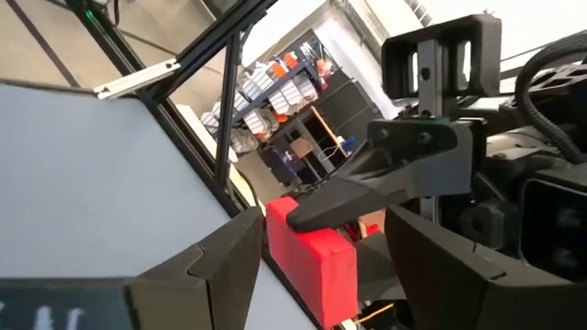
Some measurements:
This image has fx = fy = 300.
Give the straight-line distance between the red block at pixel (315, 255) and the tool tip. In centimetres, please. Reply in plain English.
Looks like 1.6 cm.
